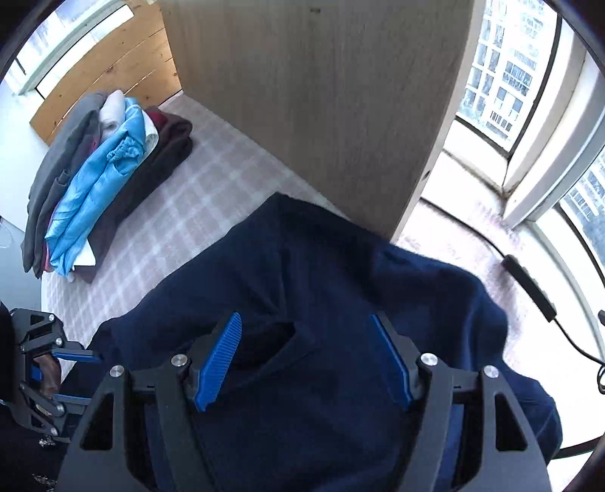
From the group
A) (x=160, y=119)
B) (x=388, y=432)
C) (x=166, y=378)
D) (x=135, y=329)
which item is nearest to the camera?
(x=166, y=378)

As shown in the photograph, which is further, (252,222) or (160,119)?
(160,119)

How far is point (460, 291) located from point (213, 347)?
164 mm

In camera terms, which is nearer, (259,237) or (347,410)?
(347,410)

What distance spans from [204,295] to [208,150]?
190 mm

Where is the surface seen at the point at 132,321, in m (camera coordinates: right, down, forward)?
(-0.161, 0.067, 0.171)

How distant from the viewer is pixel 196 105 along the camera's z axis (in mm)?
338

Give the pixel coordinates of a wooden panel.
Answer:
(321, 95)

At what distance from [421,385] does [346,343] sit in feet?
0.306

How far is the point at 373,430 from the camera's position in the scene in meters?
0.120

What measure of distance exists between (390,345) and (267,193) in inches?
6.81

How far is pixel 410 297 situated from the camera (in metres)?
0.154

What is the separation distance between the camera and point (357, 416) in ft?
0.416

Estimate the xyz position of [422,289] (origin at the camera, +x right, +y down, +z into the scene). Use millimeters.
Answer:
(87, 28, 153)

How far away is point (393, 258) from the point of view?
0.540 feet

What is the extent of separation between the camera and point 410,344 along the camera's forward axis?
0.257ft

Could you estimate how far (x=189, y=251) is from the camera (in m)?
0.206

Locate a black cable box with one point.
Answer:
[529, 284]

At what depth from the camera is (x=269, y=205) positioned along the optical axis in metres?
0.201
